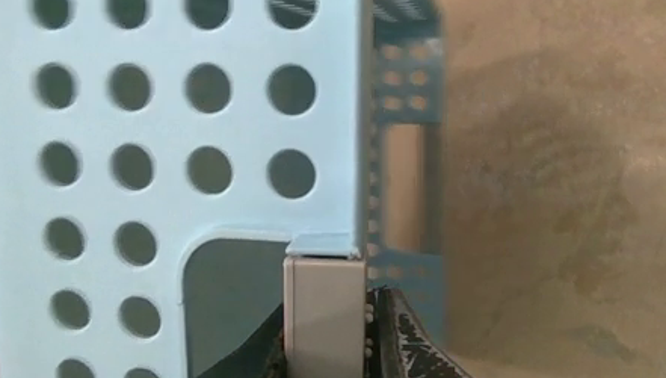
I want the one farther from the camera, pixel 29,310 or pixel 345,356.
Pixel 29,310.
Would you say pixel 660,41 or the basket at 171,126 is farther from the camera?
Farther: pixel 660,41
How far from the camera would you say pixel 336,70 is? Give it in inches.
It's roughly 4.5 inches from the lens.
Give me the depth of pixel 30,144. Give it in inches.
Depth: 5.0 inches.
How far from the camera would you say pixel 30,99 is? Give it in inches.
Around 4.9 inches.
